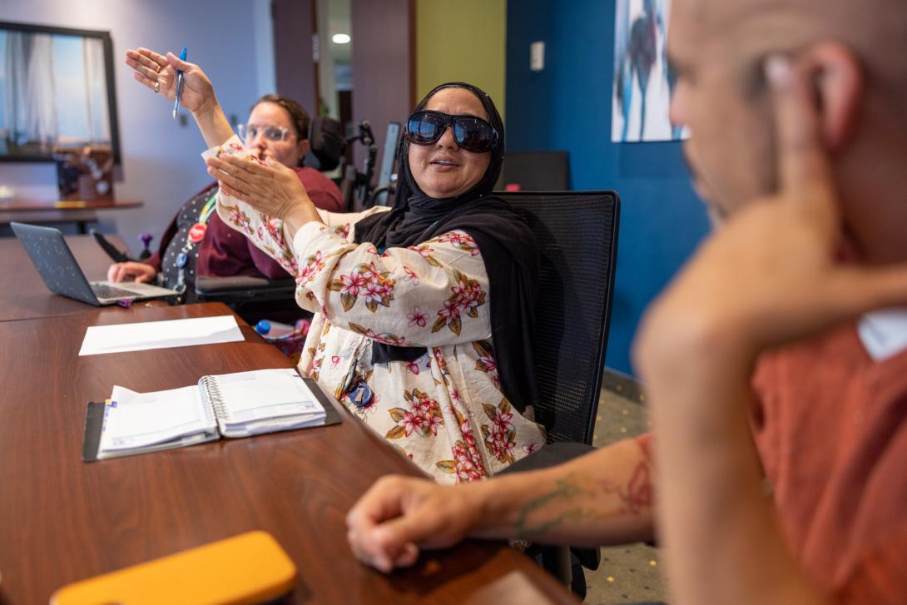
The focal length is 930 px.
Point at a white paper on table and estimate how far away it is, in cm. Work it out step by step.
Location: (161, 334)
Edges: (82, 342), (239, 328)
Size in pixels = sqrt((239 - 82)^2 + (342 - 328)^2) = 158 px
Real size: about 26.9 cm
Distance = focal length * real size / size in pixels = 930 * 26.9 / 158 = 158.3 cm
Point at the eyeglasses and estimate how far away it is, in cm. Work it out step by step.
Location: (457, 124)
Edges: (406, 123), (497, 137)
Size in pixels = sqrt((497 - 406)^2 + (137 - 123)^2) = 92 px
Real size: about 15.9 cm
Distance = focal length * real size / size in pixels = 930 * 15.9 / 92 = 160.7 cm
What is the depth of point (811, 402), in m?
0.853
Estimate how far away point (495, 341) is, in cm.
147.5
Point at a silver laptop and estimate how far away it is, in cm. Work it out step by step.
Location: (71, 273)
Edges: (10, 225), (175, 295)
Size in pixels = sqrt((175 - 10)^2 + (295 - 225)^2) = 179 px
Real size: about 36.6 cm
Distance = focal length * real size / size in pixels = 930 * 36.6 / 179 = 190.2 cm
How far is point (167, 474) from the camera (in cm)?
106.8
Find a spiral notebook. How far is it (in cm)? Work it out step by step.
Location: (204, 412)
Edges: (86, 430), (324, 395)
Size in pixels = sqrt((324 - 86)^2 + (430 - 395)^2) = 241 px
Real size: about 31.0 cm
Distance = focal length * real size / size in pixels = 930 * 31.0 / 241 = 119.6 cm
